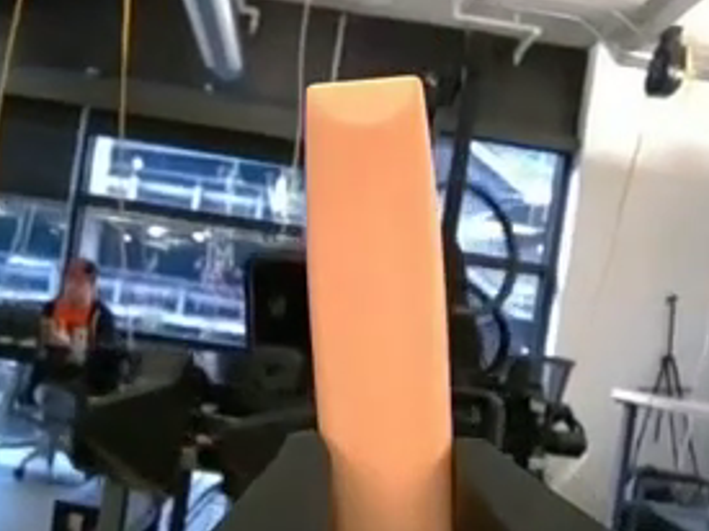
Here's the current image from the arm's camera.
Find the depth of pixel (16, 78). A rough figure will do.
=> 474 centimeters from the camera.
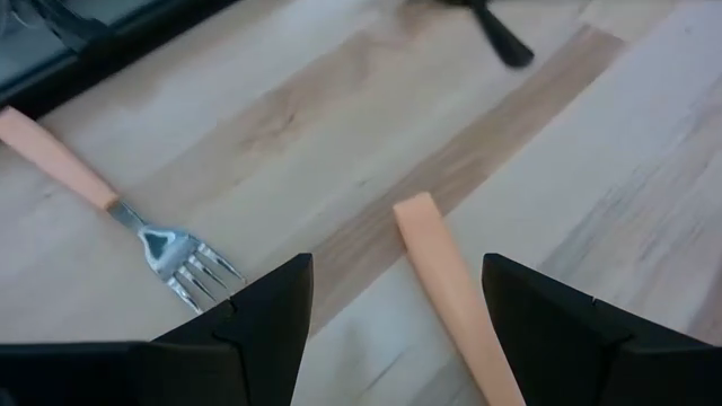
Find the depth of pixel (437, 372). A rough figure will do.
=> 14 centimeters from the camera.
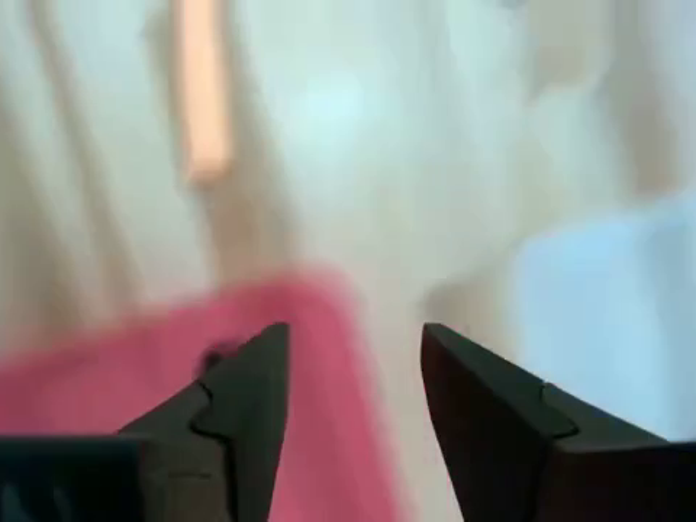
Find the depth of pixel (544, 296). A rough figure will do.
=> 26 centimeters from the camera.
